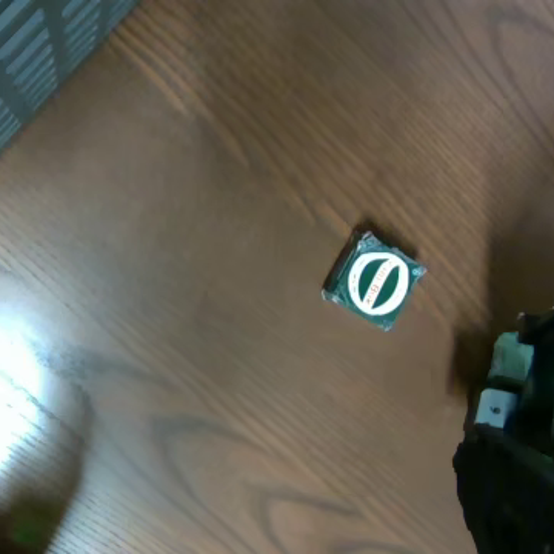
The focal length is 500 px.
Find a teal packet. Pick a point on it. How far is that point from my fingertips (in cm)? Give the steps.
Where the fingertips would meet: pixel (206, 454), depth ≈ 9.5 cm
Teal packet: pixel (373, 277), depth ≈ 41.2 cm
Ahead = object depth - fingertip depth = 41.2 - 9.5 = 31.7 cm
Right of the fingertips ≈ 13.5 cm
Down from the fingertips ≈ -3.4 cm
Straight-line distance = √(ahead² + right² + down²) = √(31.7² + 13.5² + (-3.4)²) = 34.6 cm
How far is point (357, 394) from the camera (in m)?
0.453
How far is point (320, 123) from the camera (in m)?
0.422
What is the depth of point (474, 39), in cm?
44.3
